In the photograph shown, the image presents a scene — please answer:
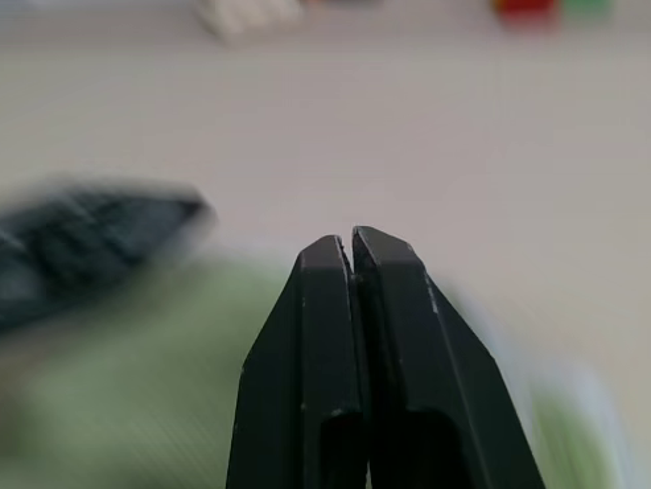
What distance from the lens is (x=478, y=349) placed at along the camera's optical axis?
69 millimetres

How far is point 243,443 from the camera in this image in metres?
0.059

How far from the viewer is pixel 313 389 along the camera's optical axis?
0.061m

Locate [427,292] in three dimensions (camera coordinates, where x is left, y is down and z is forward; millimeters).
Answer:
(-14, 7, 74)

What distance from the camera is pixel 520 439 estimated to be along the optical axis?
0.061 m

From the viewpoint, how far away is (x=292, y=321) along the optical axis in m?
0.073

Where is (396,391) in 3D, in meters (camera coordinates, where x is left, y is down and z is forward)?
(-0.008, 0.017, 0.063)

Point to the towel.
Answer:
(128, 446)

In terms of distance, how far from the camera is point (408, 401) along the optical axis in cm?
6.0

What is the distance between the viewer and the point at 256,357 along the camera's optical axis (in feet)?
0.224

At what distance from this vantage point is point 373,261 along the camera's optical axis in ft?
0.262
